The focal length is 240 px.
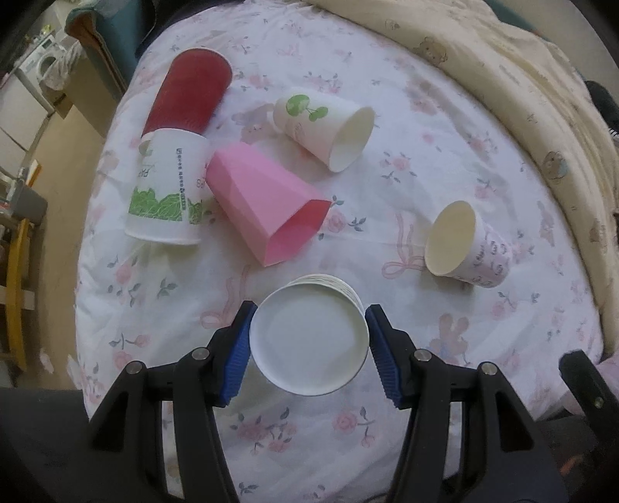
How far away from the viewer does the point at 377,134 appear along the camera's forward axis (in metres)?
0.247

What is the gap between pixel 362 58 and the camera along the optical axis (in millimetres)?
293

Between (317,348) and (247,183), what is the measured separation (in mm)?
116

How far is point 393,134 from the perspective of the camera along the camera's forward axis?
250 mm

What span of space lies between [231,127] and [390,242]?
0.209 meters

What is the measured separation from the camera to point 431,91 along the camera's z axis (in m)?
0.275

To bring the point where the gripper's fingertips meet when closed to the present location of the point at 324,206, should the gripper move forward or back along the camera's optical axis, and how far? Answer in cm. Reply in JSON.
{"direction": "forward", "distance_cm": 4.7}

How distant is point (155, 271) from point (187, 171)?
0.100 metres

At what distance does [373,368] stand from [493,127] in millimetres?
387

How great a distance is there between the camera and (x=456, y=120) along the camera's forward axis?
0.862 feet

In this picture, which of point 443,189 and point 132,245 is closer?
point 132,245

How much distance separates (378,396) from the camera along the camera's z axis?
0.172 m

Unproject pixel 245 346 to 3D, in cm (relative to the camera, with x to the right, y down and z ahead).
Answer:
(-2.9, 4.4, 9.7)

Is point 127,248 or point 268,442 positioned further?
point 127,248

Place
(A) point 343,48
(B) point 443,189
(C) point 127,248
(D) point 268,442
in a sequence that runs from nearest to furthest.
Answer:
(D) point 268,442 < (C) point 127,248 < (B) point 443,189 < (A) point 343,48

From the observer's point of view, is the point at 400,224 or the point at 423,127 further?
the point at 423,127

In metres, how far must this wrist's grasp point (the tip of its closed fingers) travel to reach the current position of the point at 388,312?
0.096

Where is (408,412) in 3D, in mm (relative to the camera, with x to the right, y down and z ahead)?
(89, 149, 165)

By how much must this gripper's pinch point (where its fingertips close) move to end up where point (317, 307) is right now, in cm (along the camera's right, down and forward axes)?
(0.3, -0.8, -2.7)

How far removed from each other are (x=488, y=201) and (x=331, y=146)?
0.215 m

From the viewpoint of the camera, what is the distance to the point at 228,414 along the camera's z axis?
0.153 meters

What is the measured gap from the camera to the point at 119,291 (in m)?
0.169

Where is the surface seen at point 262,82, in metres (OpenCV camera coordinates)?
(-0.064, -0.219, 0.256)

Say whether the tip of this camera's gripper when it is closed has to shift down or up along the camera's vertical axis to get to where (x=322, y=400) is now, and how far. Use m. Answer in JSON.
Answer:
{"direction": "down", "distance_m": 0.092}

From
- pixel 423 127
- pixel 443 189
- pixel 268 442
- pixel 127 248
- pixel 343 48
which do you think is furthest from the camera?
pixel 343 48

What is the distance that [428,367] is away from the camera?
0.218 feet

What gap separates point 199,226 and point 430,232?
0.210m
